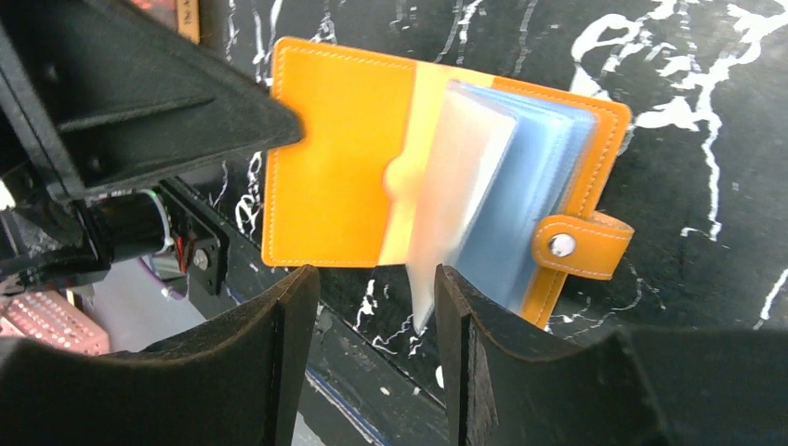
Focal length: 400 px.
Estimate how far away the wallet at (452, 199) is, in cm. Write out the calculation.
True span: about 14.4 cm
Endpoints: (265, 166), (633, 232)
Span in the image = sqrt((633 - 265)^2 + (232 - 166)^2) = 374 px
Depth = focal length * true span / span in the image = 400 * 14.4 / 374 = 15.4 cm
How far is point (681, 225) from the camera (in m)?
0.149
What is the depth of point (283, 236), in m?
0.185
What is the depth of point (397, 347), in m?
0.254
